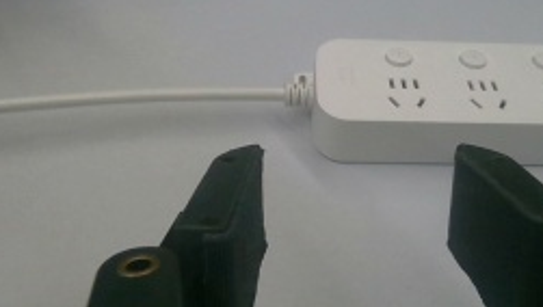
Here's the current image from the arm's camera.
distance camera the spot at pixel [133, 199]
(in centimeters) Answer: The estimated depth of the spot at pixel [133, 199] from the camera is 23.2 cm.
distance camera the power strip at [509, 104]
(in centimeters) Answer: The estimated depth of the power strip at [509, 104] from the camera is 22.7 cm.
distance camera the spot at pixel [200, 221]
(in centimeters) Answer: The estimated depth of the spot at pixel [200, 221] from the camera is 7.4 cm.
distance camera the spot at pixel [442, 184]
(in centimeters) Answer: The estimated depth of the spot at pixel [442, 184] from the camera is 23.4 cm.
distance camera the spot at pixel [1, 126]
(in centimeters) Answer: The estimated depth of the spot at pixel [1, 126] from the camera is 26.6 cm.
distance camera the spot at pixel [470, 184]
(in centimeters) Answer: The estimated depth of the spot at pixel [470, 184] from the camera is 9.0 cm.
